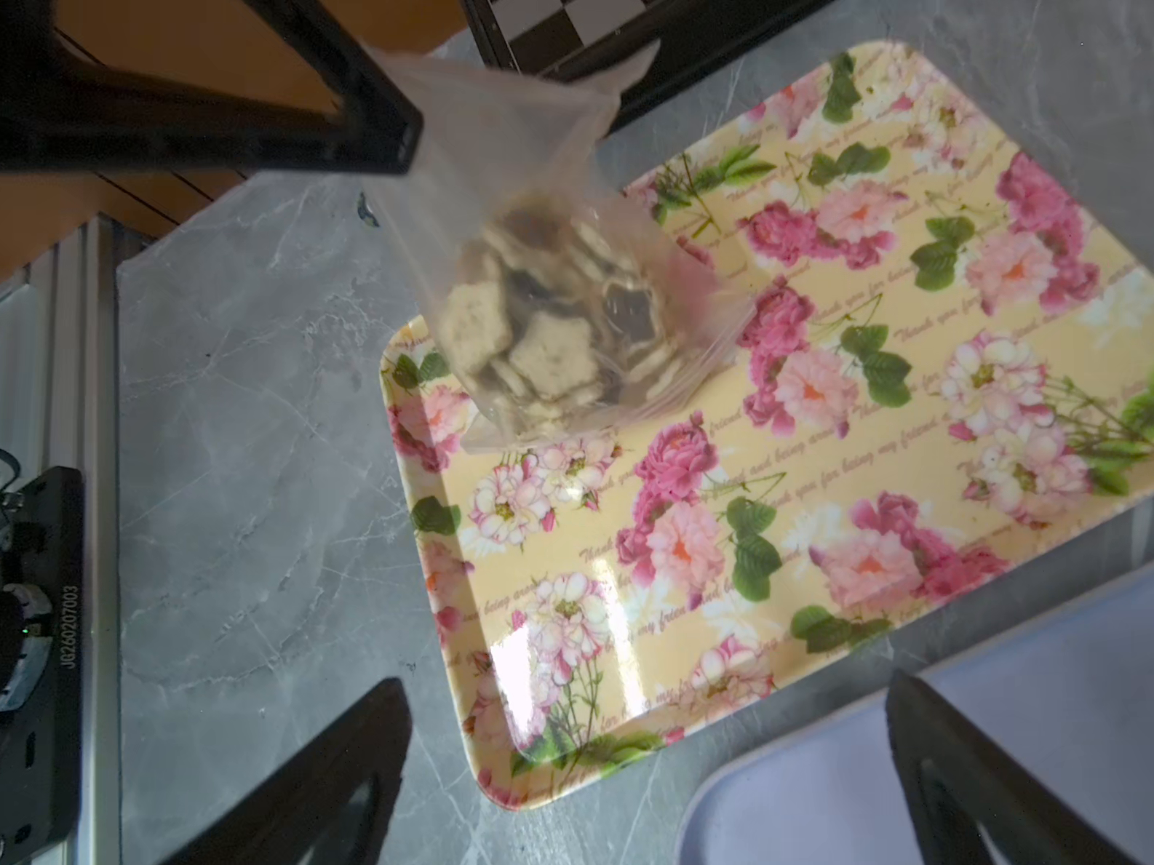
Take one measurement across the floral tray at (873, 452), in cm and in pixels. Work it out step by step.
Physical size ~ 29.6 cm
Edges: (425, 579), (1096, 221)
Apparent size = sqrt((1096 - 425)**2 + (579 - 221)**2) = 761 px
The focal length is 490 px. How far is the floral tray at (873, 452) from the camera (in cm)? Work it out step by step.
Distance from the camera = focal length * physical size / apparent size = 490 * 29.6 / 761 = 19.1 cm
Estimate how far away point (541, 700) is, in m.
0.196
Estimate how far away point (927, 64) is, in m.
0.220
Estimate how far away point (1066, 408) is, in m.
0.178
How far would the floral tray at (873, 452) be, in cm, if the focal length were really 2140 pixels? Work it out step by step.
Distance from the camera = focal length * physical size / apparent size = 2140 * 29.6 / 761 = 83.2 cm
